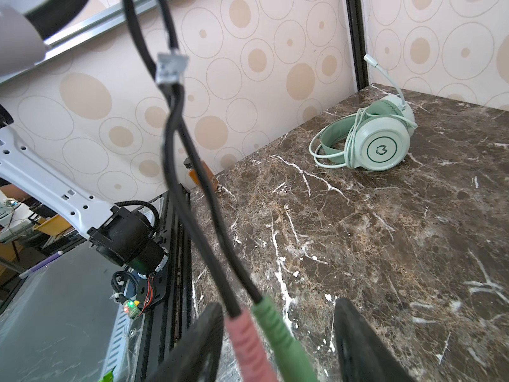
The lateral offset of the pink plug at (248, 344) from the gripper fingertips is 1.1 cm left.
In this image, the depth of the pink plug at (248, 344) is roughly 8.3 cm.
